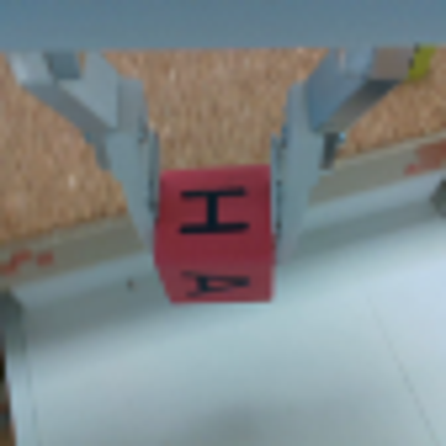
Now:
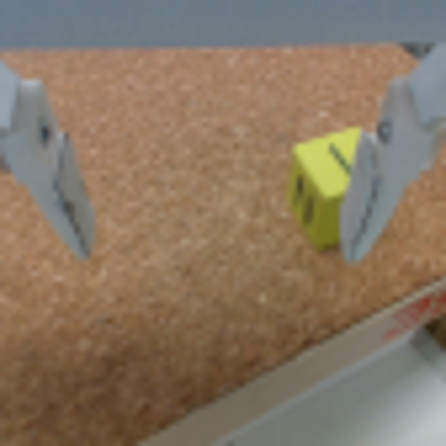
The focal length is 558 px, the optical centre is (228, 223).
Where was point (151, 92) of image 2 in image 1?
out of view
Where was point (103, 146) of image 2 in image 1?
out of view
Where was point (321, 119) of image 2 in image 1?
out of view
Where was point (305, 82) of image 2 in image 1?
out of view
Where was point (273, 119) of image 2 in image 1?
out of view
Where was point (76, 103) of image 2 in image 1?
out of view
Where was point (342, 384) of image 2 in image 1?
[361, 223]
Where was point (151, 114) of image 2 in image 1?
out of view
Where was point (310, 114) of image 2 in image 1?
out of view
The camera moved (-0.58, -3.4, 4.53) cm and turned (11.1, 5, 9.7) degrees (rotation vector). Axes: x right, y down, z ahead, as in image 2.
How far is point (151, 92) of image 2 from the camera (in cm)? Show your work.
Match in image 1: out of view, so can't triangulate
Depth ≈ 32.0 cm
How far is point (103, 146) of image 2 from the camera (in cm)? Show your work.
Match in image 1: out of view, so can't triangulate
Depth ≈ 29.2 cm
